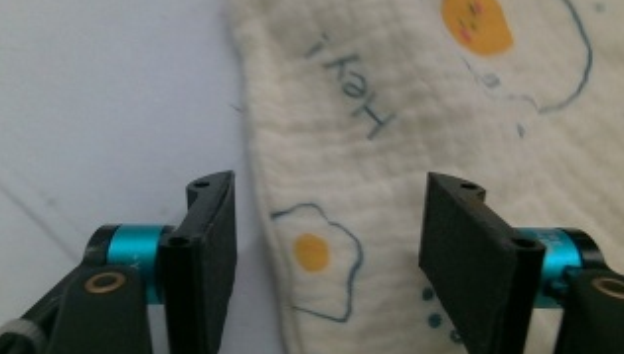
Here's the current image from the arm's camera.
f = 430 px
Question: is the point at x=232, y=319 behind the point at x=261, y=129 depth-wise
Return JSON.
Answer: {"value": false}

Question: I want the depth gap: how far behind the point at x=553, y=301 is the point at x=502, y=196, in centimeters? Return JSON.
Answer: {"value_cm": 3.0}

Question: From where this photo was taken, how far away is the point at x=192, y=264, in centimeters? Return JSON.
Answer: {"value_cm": 6.7}

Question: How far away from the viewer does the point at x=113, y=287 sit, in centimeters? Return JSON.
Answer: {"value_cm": 6.4}

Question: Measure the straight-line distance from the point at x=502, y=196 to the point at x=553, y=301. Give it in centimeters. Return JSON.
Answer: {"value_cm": 3.4}

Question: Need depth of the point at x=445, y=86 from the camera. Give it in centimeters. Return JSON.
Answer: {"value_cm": 11.1}

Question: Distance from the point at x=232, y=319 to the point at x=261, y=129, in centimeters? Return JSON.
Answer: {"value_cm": 5.5}

